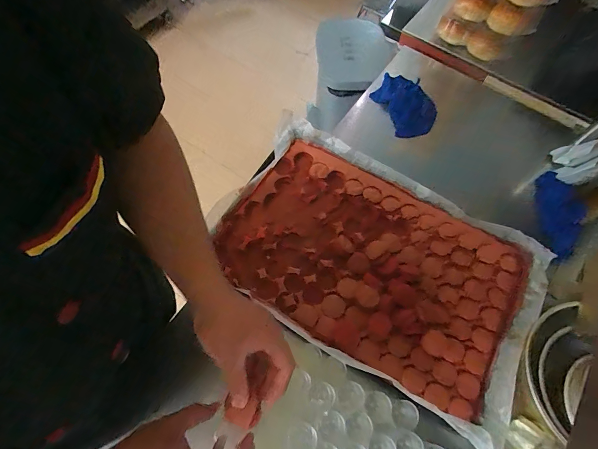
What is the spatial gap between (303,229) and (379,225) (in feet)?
0.529

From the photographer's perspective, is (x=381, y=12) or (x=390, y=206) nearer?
(x=390, y=206)

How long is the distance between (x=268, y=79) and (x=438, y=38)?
114.5 centimetres

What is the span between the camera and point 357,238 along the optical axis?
2.291ft

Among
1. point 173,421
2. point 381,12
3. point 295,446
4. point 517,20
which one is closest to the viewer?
point 173,421

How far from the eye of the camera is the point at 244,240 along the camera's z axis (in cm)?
69.6

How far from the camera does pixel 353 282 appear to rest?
0.657m

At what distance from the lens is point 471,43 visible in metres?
0.917

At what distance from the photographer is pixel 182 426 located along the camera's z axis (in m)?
0.375

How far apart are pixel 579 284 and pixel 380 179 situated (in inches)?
16.50

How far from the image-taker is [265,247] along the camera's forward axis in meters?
0.693

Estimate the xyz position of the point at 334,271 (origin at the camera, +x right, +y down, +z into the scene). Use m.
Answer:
(0.071, 0.094, 0.669)

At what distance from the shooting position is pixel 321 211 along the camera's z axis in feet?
2.360

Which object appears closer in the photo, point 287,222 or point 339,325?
point 339,325

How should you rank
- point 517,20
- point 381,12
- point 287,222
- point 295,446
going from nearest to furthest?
point 295,446, point 287,222, point 517,20, point 381,12

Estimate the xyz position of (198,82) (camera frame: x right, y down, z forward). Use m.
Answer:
(-0.563, -0.792, 1.897)

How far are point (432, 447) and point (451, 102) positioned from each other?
92.7 centimetres

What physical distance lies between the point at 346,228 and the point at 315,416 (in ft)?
1.144

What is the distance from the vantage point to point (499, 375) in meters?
0.597

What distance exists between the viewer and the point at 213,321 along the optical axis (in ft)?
1.207

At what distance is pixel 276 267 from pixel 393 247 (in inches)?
9.47

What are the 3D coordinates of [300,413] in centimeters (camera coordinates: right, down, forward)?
(0.2, 31.6, 56.9)

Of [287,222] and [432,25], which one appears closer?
[287,222]
